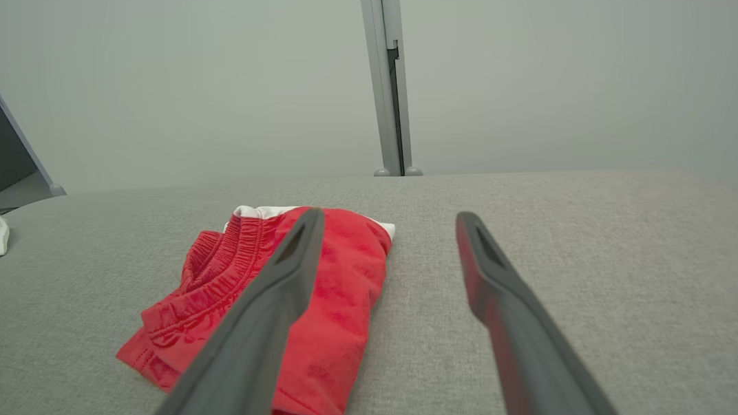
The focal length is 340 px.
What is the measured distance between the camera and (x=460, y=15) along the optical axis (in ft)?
1.84

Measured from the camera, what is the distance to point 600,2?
0.50 m

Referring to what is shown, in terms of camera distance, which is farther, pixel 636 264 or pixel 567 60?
pixel 567 60

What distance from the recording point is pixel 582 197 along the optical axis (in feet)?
1.08

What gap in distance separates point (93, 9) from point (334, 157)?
0.58 metres

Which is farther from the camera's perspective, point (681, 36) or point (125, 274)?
point (681, 36)

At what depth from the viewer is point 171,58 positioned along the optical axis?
714 mm

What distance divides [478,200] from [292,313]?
0.30 m

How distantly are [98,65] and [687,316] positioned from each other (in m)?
1.05

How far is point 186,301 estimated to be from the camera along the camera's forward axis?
21.5 centimetres

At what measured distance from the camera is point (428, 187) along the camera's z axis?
0.40 metres

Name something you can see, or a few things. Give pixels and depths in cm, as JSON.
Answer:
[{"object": "grey post", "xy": [381, 60], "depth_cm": 63.2}, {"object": "pale wall panel", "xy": [575, 60], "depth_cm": 55.3}]

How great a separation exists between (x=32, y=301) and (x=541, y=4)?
2.483 feet

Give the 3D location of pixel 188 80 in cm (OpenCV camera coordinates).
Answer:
(-38.4, -27.3, 73.0)

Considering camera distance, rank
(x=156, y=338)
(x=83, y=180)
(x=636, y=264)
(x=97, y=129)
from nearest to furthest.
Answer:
(x=156, y=338), (x=636, y=264), (x=97, y=129), (x=83, y=180)

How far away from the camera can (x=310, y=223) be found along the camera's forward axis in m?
0.10

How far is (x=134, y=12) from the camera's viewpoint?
68.0 cm

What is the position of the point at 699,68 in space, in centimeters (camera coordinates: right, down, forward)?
(57.1, -24.1, 51.2)
